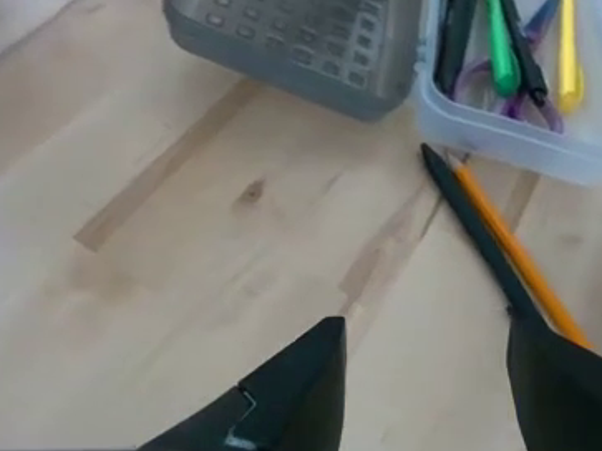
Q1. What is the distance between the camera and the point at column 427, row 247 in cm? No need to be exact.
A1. Roughly 28 cm.

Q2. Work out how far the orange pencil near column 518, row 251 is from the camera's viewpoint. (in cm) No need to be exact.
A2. Roughly 28 cm.

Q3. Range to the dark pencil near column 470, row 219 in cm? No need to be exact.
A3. Roughly 28 cm.

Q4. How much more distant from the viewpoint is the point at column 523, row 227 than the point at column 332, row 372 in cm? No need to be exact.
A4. Roughly 21 cm.

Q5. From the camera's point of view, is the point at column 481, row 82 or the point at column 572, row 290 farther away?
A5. The point at column 481, row 82.

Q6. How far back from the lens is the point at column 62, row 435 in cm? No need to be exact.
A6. Roughly 21 cm.

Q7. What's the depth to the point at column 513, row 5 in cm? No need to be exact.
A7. Roughly 38 cm.

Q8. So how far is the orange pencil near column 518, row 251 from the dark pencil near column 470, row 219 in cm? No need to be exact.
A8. Roughly 3 cm.

